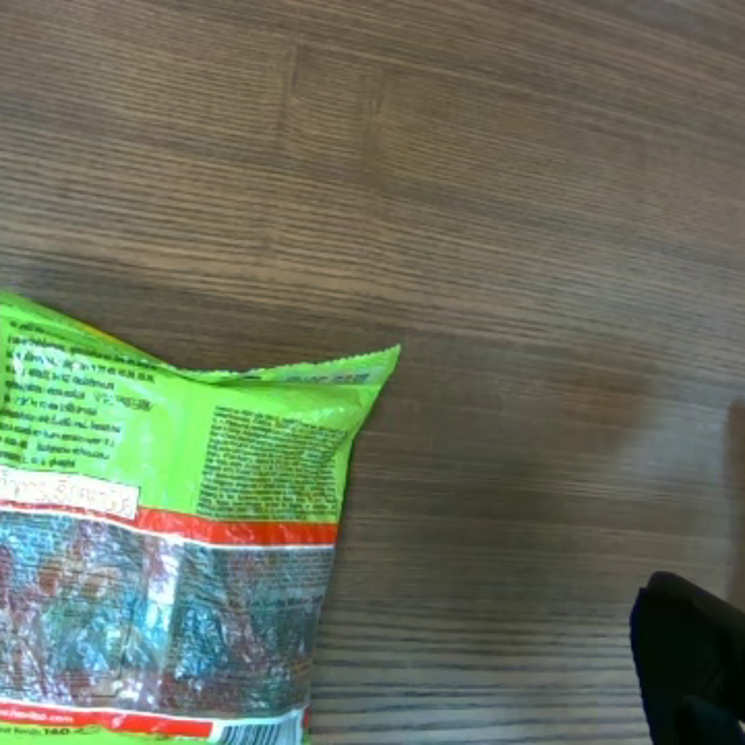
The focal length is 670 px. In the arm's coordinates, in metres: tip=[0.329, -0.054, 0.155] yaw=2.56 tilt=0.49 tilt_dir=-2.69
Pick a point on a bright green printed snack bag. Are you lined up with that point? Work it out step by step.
Bright green printed snack bag: pixel (164, 468)
Going straight down, the gripper lands at: (188, 457)
Offset right in the image ~ -0.008 m
Offset up in the image ~ -0.004 m
Image right, in the arm's axes = (cos(yaw), sin(yaw)) = (cos(2.56), sin(2.56)) = (-0.836, 0.549)
Image up, in the arm's axes = (-sin(yaw), cos(yaw)) = (-0.549, -0.836)
Move = offset right * image right + offset up * image up = -0.008 * (-0.836, 0.549) + (-0.004) * (-0.549, -0.836) = (0.009, -0.001) m
Target = tip + move = (0.329, -0.054) + (0.009, -0.001) = (0.338, -0.055) m
Distance to move = sqrt(0.009**2 + (-0.001)**2) = 0.009 m
Lined up (within 0.02 m)? 0.009 < 0.02, so yes
